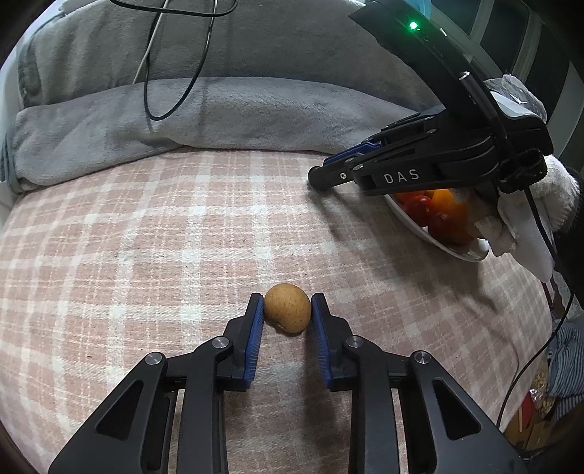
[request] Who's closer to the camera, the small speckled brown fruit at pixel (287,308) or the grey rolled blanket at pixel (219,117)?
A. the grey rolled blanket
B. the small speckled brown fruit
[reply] B
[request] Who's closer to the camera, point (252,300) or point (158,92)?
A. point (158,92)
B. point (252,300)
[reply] B
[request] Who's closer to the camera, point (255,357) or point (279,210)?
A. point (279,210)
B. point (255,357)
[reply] B
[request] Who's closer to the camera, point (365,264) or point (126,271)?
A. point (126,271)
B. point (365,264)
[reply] A
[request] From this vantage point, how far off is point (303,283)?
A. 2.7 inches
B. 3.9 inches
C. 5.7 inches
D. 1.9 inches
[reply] C
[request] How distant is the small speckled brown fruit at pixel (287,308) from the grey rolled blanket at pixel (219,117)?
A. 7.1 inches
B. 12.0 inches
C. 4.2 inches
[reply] A
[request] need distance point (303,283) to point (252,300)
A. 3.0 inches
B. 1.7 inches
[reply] B
